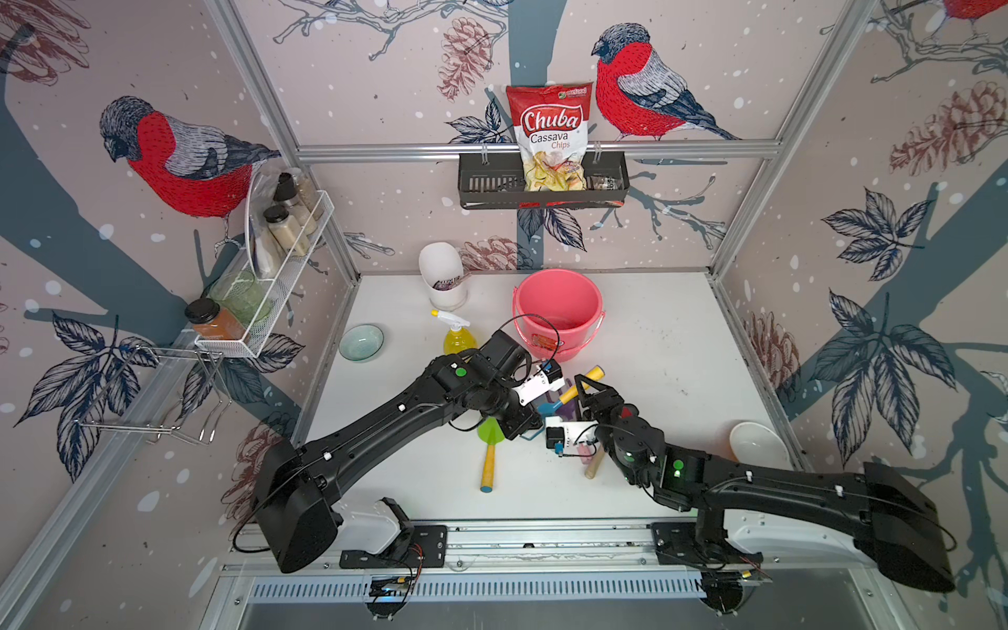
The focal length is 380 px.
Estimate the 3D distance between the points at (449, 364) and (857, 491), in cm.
52.9
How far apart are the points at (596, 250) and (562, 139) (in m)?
0.466
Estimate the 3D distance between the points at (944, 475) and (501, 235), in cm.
106.2
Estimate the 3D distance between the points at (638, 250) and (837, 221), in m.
0.516
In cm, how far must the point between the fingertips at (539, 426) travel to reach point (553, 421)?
7.2
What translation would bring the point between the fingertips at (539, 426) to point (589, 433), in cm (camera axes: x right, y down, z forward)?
8.7, -0.3, -5.3
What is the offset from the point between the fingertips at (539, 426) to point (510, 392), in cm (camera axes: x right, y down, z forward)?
-5.5, -8.5, -8.6
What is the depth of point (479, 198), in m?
0.918
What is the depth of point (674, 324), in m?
1.106
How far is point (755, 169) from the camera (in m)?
1.036
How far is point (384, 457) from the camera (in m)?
0.470
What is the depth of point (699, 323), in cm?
111.7
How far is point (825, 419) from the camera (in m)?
0.848
